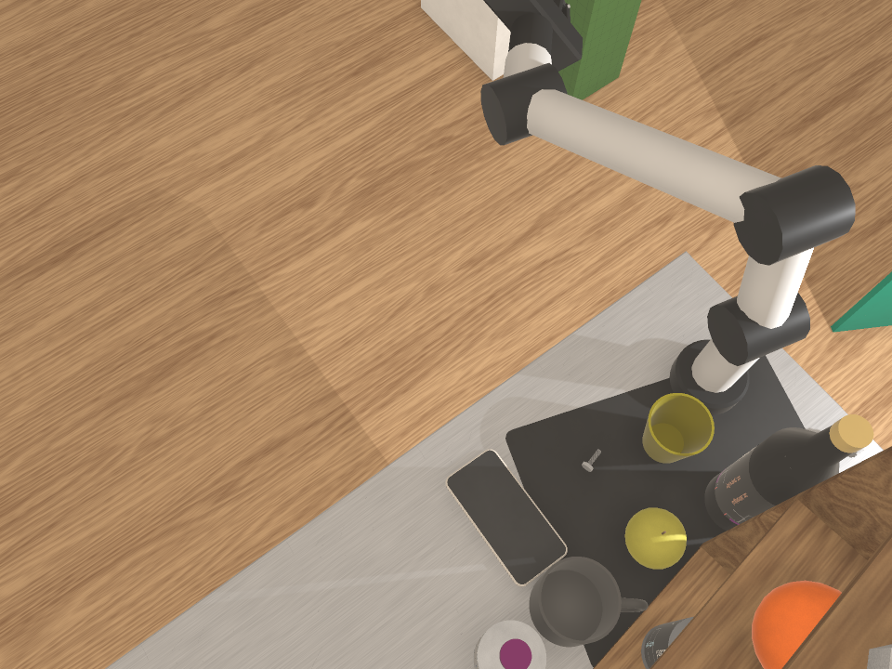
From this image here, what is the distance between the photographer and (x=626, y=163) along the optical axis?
0.794m

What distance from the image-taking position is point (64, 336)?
1.690 m

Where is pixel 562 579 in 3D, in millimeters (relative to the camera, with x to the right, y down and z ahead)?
(135, 284, 913)

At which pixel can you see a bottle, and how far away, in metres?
[782,469], 0.761 metres

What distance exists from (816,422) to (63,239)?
1.590m

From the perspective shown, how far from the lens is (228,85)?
1966 mm

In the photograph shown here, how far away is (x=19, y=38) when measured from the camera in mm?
2024

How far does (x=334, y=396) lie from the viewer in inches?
64.57

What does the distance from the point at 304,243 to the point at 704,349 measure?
1.078m

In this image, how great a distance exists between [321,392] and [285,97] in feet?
2.587

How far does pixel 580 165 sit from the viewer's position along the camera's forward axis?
73.86 inches

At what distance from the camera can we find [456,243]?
1.788m

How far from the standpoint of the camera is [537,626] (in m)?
0.879

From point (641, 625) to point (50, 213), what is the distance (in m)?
1.586

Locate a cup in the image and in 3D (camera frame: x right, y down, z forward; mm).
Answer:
(677, 428), at (291, 118, 985)

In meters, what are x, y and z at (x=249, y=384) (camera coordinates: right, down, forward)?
(-0.413, 0.104, 1.650)

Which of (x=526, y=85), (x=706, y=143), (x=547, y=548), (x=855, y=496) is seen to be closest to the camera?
(x=855, y=496)

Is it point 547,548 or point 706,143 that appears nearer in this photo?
point 547,548

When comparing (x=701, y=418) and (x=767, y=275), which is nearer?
(x=767, y=275)
